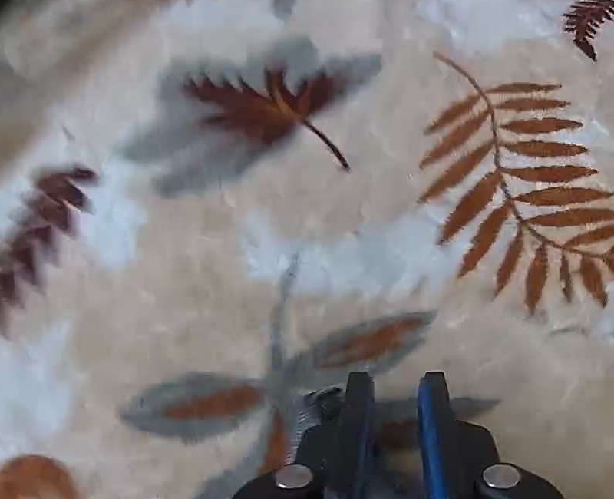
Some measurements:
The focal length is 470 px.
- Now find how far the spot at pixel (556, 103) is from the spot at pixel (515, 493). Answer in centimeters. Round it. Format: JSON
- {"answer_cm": 26}
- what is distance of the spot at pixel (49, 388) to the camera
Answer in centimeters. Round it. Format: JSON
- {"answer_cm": 22}
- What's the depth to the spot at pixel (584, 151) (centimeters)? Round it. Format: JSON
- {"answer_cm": 23}
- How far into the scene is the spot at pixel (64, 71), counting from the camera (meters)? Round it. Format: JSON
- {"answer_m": 0.32}
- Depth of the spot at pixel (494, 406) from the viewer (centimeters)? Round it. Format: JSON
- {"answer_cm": 19}
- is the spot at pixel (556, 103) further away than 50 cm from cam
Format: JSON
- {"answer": false}
